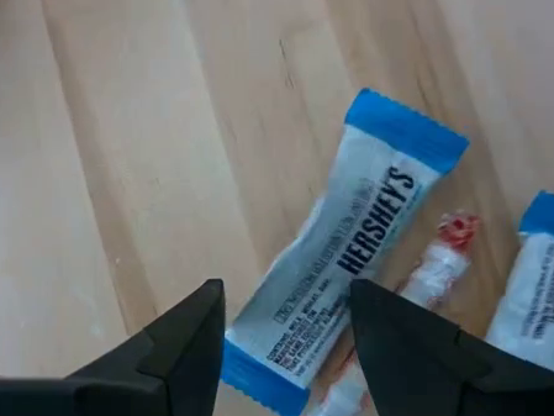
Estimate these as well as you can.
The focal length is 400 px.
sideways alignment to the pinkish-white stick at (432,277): 4.0cm to the right.
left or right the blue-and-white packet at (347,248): Right.
